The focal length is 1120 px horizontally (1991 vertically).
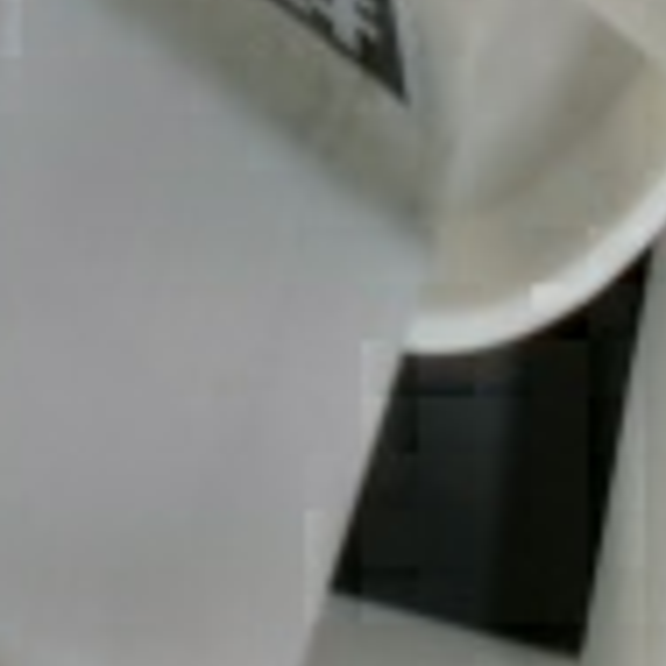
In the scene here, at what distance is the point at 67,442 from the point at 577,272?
91 mm

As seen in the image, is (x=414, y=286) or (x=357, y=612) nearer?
(x=414, y=286)

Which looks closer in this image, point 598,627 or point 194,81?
point 194,81

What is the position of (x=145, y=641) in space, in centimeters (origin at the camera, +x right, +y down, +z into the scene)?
(-1.6, 1.4, 9.4)

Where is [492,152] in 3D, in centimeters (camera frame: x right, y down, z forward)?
(2.5, -1.6, 17.7)

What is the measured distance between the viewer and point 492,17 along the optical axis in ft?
0.571

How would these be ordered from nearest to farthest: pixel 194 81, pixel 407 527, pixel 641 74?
pixel 194 81 < pixel 641 74 < pixel 407 527

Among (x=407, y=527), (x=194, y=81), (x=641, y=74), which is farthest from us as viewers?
(x=407, y=527)

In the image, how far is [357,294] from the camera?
8.7 cm

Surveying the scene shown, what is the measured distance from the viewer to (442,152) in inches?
3.96

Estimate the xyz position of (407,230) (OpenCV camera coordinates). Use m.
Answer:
(0.006, -0.004, 0.087)

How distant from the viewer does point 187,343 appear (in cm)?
8.8

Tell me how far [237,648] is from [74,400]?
0.059 ft

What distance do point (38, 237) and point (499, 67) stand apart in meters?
0.105

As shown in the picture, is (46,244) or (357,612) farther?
(357,612)

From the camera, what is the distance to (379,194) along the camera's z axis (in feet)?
0.287

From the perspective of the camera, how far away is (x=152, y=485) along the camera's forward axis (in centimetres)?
9.1

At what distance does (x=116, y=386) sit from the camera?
0.290 ft

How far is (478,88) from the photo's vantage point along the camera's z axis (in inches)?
6.96

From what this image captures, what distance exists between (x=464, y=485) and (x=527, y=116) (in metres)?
0.043

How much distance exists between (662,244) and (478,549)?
4.4 cm

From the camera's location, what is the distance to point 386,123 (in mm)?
98
